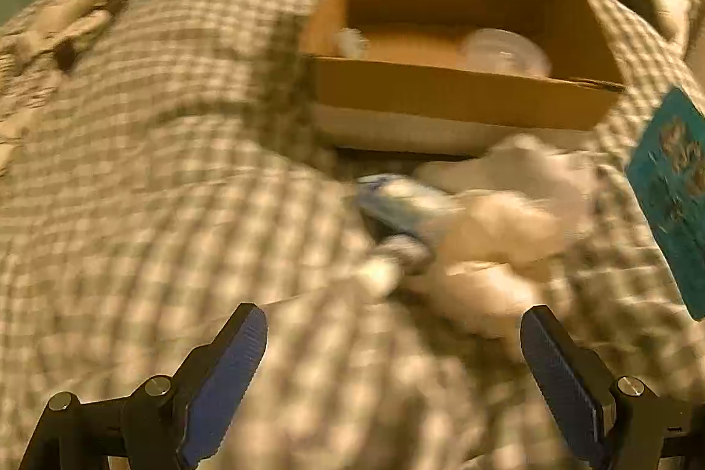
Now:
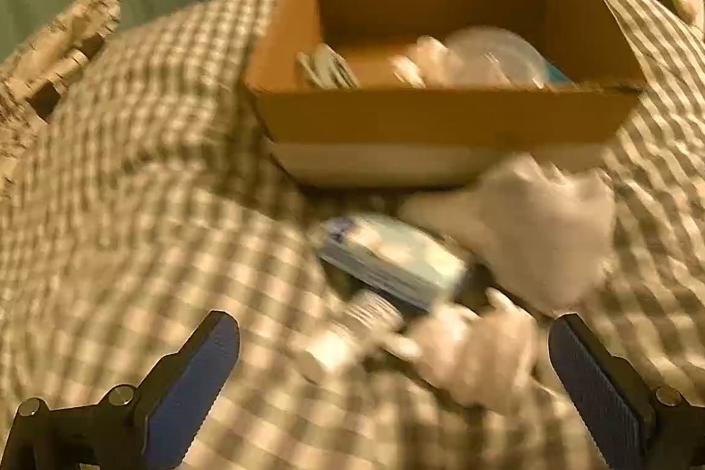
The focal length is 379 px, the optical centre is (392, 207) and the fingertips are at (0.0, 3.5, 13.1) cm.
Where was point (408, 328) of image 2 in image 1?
[429, 267]
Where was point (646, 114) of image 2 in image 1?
[622, 113]
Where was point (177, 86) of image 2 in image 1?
[212, 49]
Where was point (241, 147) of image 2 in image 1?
[276, 108]
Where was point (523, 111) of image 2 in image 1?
[528, 96]
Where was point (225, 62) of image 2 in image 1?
[257, 32]
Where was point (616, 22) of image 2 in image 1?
[603, 33]
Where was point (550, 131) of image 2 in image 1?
[547, 116]
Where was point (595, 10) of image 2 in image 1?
[586, 21]
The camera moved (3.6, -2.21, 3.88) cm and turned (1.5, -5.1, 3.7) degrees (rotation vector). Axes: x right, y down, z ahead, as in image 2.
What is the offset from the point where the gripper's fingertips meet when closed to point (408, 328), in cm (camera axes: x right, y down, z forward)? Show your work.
In image 1: (429, 267)
Lens distortion: small
With the camera's turn undone = (429, 267) rotated by (-1.5, 5.1, -3.7) degrees = (468, 274)
Disparity in x = 468 - 408 = 60 px
Pixels from centre = 468 - 392 = 76 px
Depth = (focal length * move right - pixels from centre * move ahead) / disparity = (379 * 3.6 - 76 * 3.88) / 60 = (1364.4 - 294.88) / 60 = 1069.52 / 60 = 17.8 cm
Right of the camera: about 0.8 cm
Down from the camera: about 5.9 cm
Offset = (right, down, depth) - fingertips = (0.8, 5.9, 17.8) - (0.0, 3.5, 13.1) = (0.8, 2.4, 4.7) cm
Between the fingers? no
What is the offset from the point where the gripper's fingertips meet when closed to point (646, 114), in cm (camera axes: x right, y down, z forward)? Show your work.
In image 1: (622, 113)
Lens distortion: too large to triangulate
Depth: about 24.5 cm
Right of the camera: about 20.2 cm
Down from the camera: about -7.4 cm
Offset = (right, down, depth) - fingertips = (20.2, -7.4, 24.5) - (0.0, 3.5, 13.1) = (20.2, -10.9, 11.4) cm
Between the fingers? no
